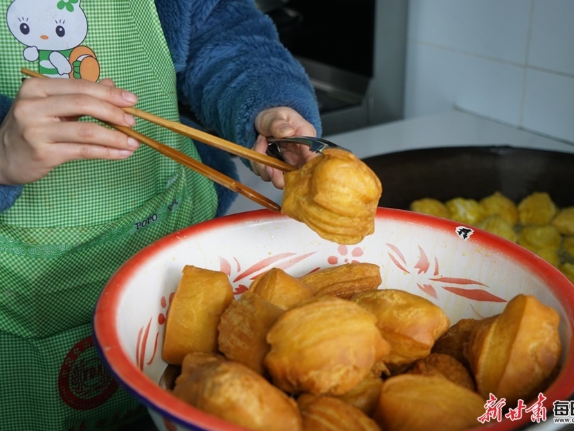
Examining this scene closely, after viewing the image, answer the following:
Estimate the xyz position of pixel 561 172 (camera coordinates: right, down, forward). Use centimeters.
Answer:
(50, -8, 120)

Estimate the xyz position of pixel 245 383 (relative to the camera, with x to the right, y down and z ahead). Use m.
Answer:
(-0.03, 0.11, 0.44)

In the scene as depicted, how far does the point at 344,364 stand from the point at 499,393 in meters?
0.12

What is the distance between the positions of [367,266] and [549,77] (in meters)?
0.91

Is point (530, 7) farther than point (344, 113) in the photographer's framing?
No

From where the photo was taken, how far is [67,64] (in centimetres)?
82

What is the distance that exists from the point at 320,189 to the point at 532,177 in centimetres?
78

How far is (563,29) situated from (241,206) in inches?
28.9

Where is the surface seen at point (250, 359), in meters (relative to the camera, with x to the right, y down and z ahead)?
(-0.03, 0.11, 0.51)

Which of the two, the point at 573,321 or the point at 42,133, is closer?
the point at 573,321

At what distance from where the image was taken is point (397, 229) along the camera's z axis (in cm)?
68

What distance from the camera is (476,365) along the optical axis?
1.68ft

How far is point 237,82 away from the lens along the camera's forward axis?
38.1 inches

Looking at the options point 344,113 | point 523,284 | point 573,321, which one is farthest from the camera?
point 344,113

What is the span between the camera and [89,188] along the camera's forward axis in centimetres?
86

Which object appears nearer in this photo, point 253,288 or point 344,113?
point 253,288

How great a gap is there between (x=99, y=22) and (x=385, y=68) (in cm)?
98

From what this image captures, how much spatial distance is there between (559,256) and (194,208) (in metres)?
0.62

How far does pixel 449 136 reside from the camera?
1444 millimetres

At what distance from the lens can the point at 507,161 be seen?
4.03 feet

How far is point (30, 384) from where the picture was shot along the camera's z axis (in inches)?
36.1

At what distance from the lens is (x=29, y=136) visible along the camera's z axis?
0.61m

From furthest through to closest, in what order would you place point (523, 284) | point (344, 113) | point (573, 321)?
point (344, 113) > point (523, 284) > point (573, 321)
